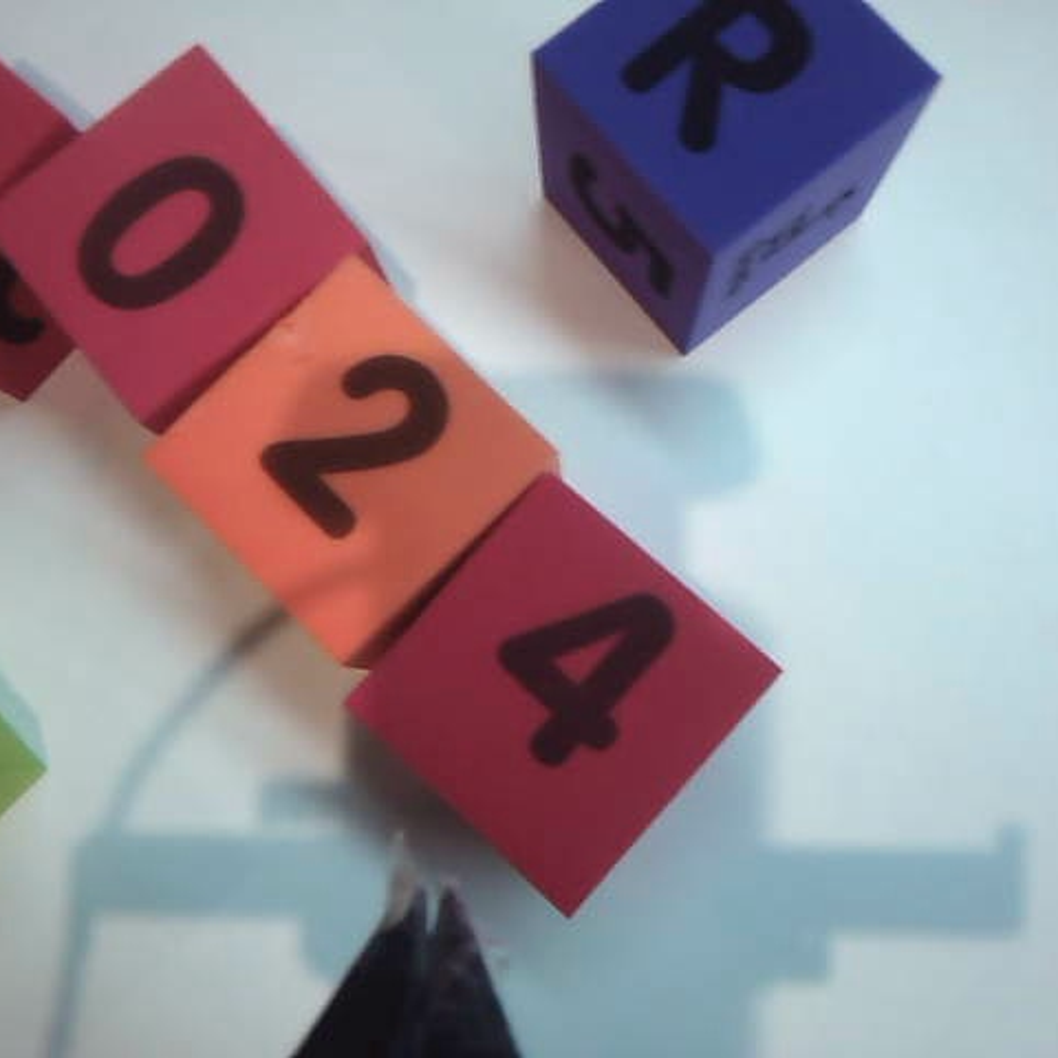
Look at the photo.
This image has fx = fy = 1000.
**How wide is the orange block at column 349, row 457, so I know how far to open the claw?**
Roughly 49 mm

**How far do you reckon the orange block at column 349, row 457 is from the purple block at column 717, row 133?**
Roughly 84 mm

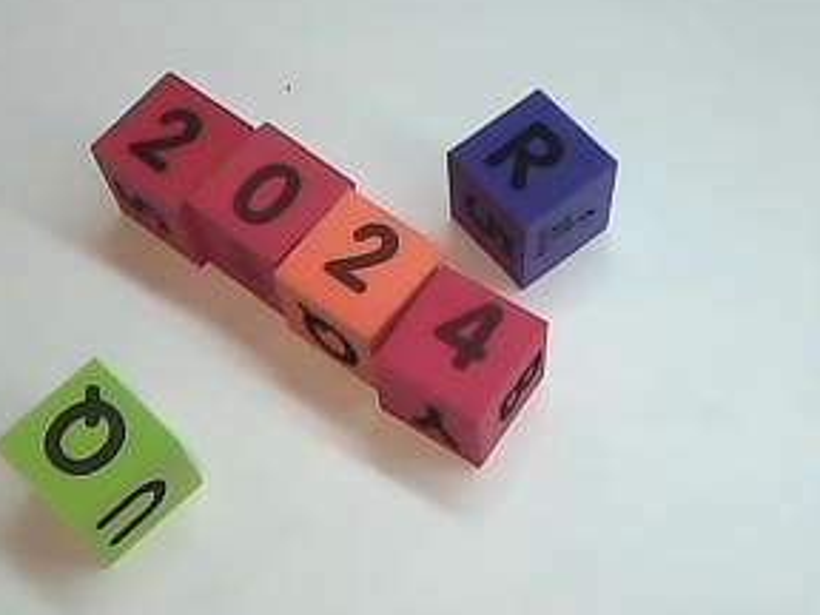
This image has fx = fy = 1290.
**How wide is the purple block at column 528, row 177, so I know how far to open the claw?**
Roughly 67 mm

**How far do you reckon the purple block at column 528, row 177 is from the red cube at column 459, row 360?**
Roughly 87 mm

